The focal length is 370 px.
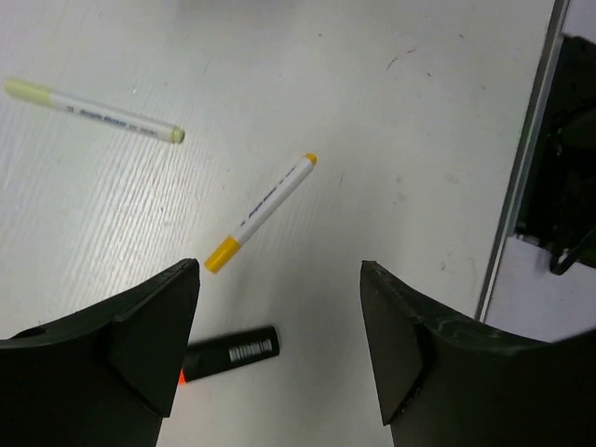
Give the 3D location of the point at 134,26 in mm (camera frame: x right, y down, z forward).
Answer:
(-120, -154, 278)

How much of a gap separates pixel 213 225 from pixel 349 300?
12.8cm

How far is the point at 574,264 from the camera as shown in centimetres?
35.0

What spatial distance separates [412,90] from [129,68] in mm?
235

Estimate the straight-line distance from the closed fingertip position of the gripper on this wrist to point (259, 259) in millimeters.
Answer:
145

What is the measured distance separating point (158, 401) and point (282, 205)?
20.7 cm

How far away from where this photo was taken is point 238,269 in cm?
28.9

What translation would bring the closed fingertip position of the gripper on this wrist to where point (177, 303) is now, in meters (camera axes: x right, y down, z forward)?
(-0.032, 0.009, -0.028)

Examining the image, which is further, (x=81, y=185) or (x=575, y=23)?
(x=575, y=23)

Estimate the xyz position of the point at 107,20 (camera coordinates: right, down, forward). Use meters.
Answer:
(-0.139, -0.156, 0.274)

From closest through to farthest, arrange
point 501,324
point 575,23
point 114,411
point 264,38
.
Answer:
point 114,411 < point 264,38 < point 501,324 < point 575,23

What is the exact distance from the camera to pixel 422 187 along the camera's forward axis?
32.2 cm

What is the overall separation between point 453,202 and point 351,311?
13.5 cm

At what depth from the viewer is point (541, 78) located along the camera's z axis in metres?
0.347

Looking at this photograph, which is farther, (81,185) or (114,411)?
(81,185)

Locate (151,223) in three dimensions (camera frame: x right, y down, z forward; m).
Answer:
(-0.106, -0.003, 0.277)

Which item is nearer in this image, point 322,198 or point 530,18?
point 322,198

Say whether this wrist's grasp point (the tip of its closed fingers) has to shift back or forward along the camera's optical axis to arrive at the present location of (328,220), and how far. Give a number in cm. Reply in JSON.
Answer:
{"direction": "forward", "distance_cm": 15.5}

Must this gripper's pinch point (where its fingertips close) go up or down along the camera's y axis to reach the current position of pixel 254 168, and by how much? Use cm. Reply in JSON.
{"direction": "up", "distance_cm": 6.4}

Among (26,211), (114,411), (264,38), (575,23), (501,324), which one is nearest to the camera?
(114,411)

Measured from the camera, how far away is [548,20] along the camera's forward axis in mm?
353

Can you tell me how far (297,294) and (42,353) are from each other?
0.248 meters

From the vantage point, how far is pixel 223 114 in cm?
29.0

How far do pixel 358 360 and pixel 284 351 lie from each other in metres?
0.065

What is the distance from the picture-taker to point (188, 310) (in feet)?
0.439

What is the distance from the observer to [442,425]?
0.070 meters

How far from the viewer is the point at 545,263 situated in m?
0.342
